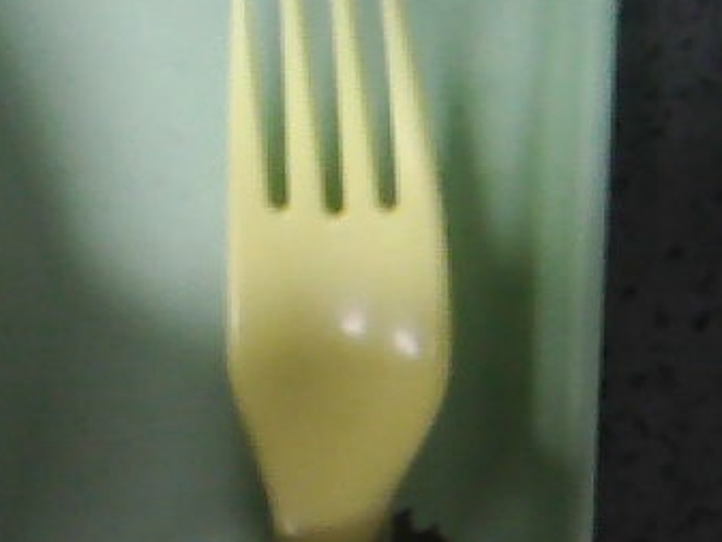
Q1. From the camera, how far is the surface at <123, 474>? [m]
A1. 0.129 m

Q2. From the camera, how far is the surface at <549, 371>? [m]
A2. 0.125 m

Q3. From the camera, how far is the surface at <290, 519>? [m]
A3. 0.109 m

Q4. From the camera, how far is the surface at <480, 530>? [m]
A4. 0.130 m

Q5. From the camera, how far is the surface at <558, 491>? [m]
A5. 0.128 m

Q6. From the camera, how far is the surface at <410, 187>? [m]
A6. 0.112 m

Q7. What's the camera's distance to the surface at <560, 262>? [m]
A7. 0.124 m

